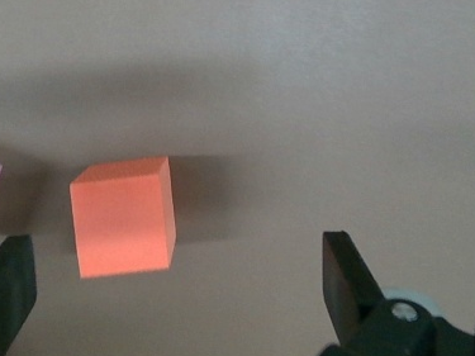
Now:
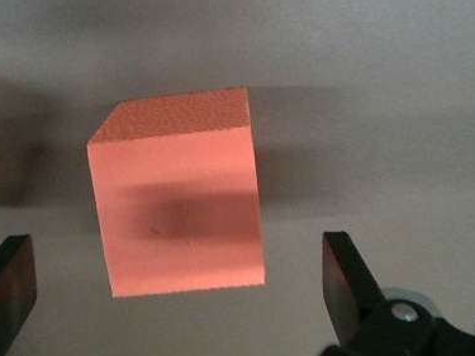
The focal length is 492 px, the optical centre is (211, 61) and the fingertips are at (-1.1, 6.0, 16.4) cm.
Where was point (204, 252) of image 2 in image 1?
[134, 248]
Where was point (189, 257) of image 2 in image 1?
[125, 251]
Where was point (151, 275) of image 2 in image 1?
[103, 263]
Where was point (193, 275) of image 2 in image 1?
[127, 262]
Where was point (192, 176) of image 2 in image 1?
[129, 202]
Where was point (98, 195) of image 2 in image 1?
[75, 215]
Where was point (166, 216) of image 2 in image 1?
[114, 226]
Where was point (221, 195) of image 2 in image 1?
[144, 214]
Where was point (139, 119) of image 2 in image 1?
[101, 172]
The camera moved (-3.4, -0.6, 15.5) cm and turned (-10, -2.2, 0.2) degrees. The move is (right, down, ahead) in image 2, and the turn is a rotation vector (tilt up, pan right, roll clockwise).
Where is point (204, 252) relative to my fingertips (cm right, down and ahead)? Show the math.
In image 1: (134, 248)
Lens distortion: small
Corrected for the turn = (134, 248) rotated by (10, 2.2, -0.2) degrees = (157, 154)
Disparity in y = 154 - 252 = -98 px
Pixels from centre = 154 - 61 = 93 px
Depth = (focal length * move down - pixels from centre * move ahead) / disparity = (492 * (-0.6) - 93 * 15.5) / (-98) = (-295.2 - 1441.5) / (-98) = -1736.7 / (-98) = 17.7 cm
Right of the camera = (x - centre x) * depth / focal length = (204 - 211) * 17.7 / 492 = -0.3 cm
Down from the camera = (y - centre y) * depth / focal length = (252 - 61) * 17.7 / 492 = 6.9 cm
From the fingertips = (right, down, depth) - fingertips = (-0.3, 6.9, 17.7) - (-1.1, 6.0, 16.4) = (0.8, 0.9, 1.3) cm
Between the fingers? maybe
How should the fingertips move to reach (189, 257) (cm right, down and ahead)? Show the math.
In image 1: (125, 251)
Lens distortion: small
Corrected for the turn = (125, 251) rotated by (10, 2.2, -0.2) degrees = (149, 157)
Disparity in y = 157 - 257 = -100 px
Pixels from centre = 157 - 61 = 96 px
Depth = (focal length * move down - pixels from centre * move ahead) / disparity = (492 * (-0.6) - 96 * 15.5) / (-100) = (-295.2 - 1488) / (-100) = -1783.2 / (-100) = 17.8 cm
Right of the camera = (x - centre x) * depth / focal length = (189 - 211) * 17.8 / 492 = -0.8 cm
Down from the camera = (y - centre y) * depth / focal length = (257 - 61) * 17.8 / 492 = 7.1 cm
From the fingertips = (right, down, depth) - fingertips = (-0.8, 7.1, 17.8) - (-1.1, 6.0, 16.4) = (0.3, 1.1, 1.4) cm
Between the fingers? maybe
